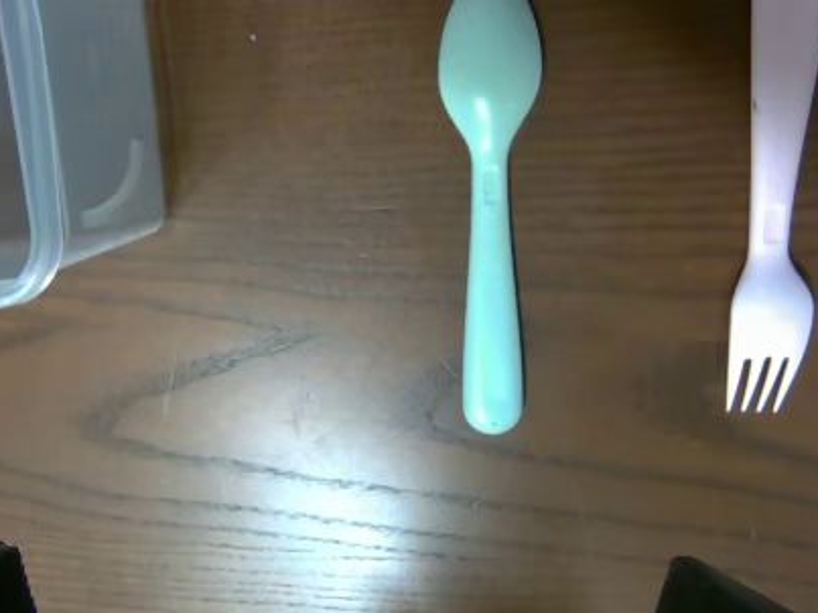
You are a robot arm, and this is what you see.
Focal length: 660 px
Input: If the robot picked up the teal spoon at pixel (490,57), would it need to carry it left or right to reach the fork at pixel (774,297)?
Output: right
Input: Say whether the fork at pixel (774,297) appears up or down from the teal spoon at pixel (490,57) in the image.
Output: down
